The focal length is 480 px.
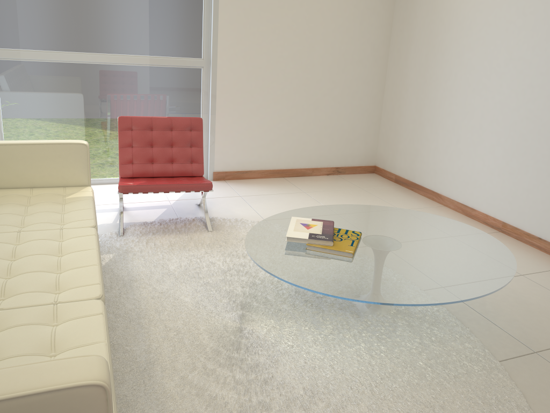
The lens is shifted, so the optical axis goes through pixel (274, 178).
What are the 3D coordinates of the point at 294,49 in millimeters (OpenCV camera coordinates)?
(204, -1383, 5097)

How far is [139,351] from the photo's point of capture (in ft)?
7.39

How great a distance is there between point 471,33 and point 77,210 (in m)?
3.69

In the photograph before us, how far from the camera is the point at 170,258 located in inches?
127

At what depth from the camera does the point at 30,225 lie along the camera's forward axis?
8.41 ft

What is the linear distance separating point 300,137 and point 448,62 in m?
1.73

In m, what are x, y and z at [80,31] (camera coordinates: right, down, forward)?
(-1.78, -1.34, 4.36)

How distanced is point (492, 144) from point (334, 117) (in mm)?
1833

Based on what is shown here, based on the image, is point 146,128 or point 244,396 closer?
point 244,396

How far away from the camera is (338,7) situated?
5156 mm

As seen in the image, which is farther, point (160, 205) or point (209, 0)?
point (209, 0)

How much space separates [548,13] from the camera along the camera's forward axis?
365 centimetres

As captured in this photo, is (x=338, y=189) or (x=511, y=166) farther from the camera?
(x=338, y=189)

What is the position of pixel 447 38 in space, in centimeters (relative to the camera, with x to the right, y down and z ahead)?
(169, -136, 466)

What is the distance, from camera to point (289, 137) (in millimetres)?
5361

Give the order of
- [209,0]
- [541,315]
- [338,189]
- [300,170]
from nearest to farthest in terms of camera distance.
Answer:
[541,315] < [209,0] < [338,189] < [300,170]

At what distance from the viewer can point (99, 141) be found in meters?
4.67

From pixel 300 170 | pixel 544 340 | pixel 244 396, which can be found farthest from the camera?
pixel 300 170

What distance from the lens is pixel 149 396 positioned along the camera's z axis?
1978 millimetres

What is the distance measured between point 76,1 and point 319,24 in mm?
2423

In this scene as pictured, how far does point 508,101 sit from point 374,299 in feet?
9.05

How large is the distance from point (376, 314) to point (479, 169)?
2268mm

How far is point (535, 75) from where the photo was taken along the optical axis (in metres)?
3.78
